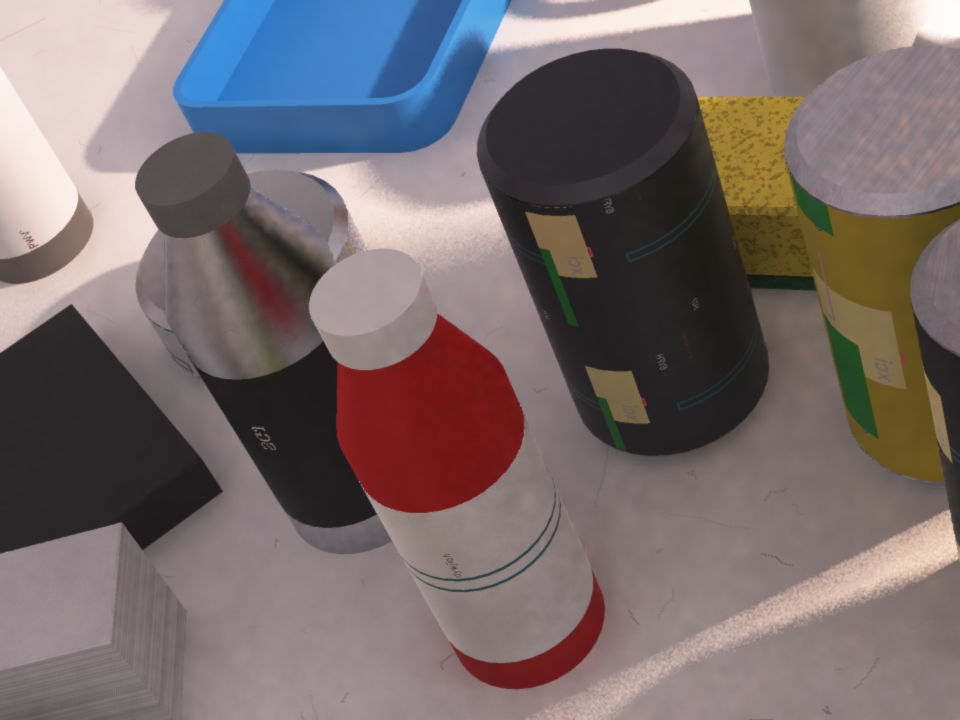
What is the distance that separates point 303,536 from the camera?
0.607 meters

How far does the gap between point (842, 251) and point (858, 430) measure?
0.287ft

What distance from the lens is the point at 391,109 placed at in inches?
28.23

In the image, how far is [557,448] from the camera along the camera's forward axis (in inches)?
23.79

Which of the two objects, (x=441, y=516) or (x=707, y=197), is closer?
(x=441, y=516)

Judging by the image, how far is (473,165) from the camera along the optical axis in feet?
2.347

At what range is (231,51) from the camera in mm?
801

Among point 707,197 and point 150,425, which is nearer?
point 707,197

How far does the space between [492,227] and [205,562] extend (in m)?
0.170

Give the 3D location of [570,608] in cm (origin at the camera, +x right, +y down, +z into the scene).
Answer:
(2.7, 7.3, 53.0)

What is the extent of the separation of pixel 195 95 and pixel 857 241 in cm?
38.2

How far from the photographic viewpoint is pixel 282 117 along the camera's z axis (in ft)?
2.429

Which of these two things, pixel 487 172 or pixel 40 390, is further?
pixel 40 390

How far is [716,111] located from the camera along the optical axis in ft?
2.078

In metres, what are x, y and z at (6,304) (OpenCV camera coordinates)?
(-0.195, -0.023, 0.746)

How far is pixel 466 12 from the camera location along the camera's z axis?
742 mm

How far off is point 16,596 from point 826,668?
0.247m
